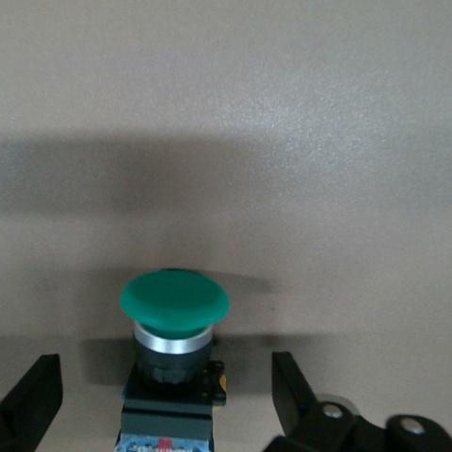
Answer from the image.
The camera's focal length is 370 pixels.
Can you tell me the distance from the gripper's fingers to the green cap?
The gap is 2.0 in.

